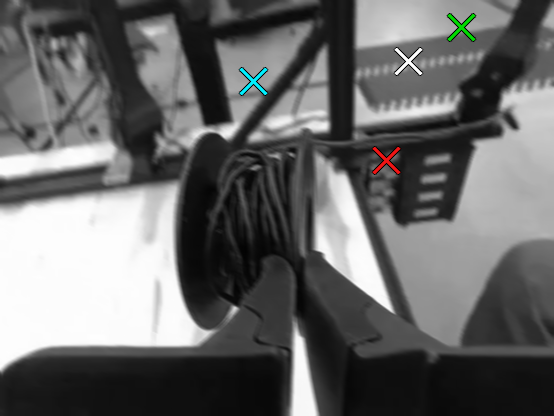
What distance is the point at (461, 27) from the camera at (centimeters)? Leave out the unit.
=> 299.1
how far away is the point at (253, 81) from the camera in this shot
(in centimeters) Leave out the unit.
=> 272.2
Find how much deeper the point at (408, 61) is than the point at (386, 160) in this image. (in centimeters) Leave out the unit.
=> 190.1
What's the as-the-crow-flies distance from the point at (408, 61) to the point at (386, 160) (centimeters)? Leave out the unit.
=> 222.1
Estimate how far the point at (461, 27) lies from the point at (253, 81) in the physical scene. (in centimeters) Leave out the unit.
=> 170.9
